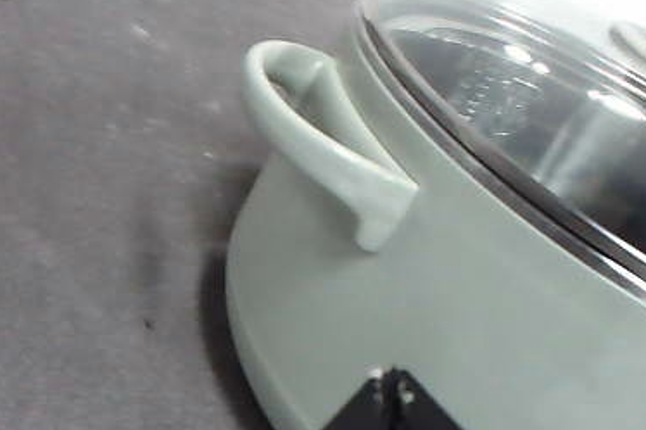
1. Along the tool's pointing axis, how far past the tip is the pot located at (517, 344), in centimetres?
6.1 centimetres.
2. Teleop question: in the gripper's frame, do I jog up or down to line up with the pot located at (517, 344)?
Down.
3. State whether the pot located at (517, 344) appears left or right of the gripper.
Right.
